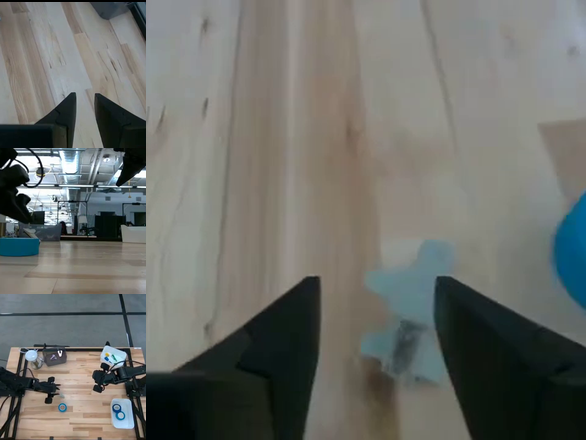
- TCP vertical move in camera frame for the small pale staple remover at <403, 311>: down
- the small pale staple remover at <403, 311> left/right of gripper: right
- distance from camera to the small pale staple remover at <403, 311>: 0.16m
